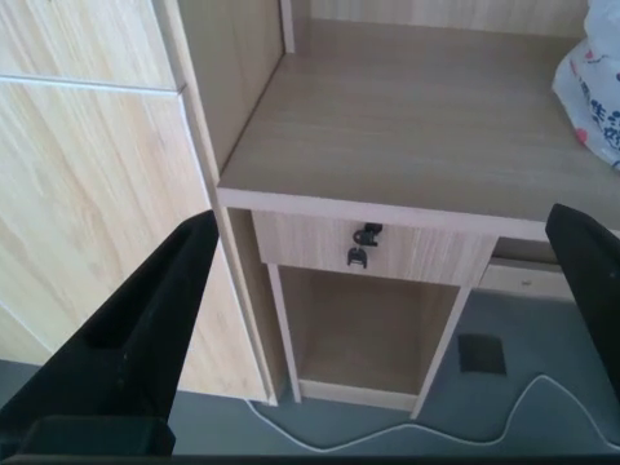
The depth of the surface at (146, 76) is 36.4 cm.
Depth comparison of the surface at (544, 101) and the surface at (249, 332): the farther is the surface at (249, 332).
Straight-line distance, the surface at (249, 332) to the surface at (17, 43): 45.2 cm.
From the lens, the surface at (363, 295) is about 95.0 cm away.
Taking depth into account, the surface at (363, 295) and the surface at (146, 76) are 69.5 cm apart.
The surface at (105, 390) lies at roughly 7.6 cm from the camera.
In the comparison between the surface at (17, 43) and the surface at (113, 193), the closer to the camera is the surface at (17, 43).
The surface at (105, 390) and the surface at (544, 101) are 60.7 cm apart.
